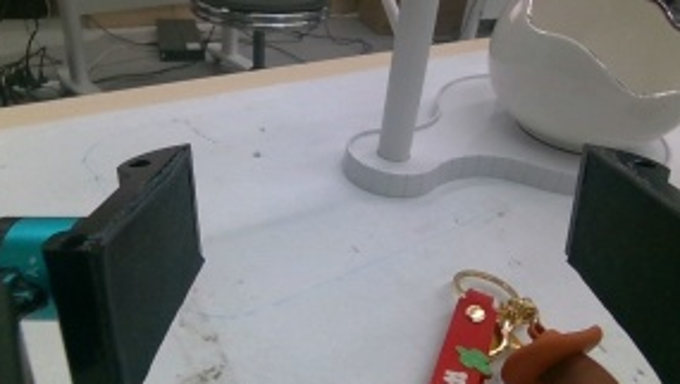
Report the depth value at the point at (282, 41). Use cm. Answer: 235.2 cm
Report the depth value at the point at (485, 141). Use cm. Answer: 34.3 cm
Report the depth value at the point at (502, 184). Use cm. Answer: 32.6 cm
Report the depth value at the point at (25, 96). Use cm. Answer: 165.7 cm
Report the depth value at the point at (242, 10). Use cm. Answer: 104.5 cm
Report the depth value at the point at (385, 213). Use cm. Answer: 28.9 cm
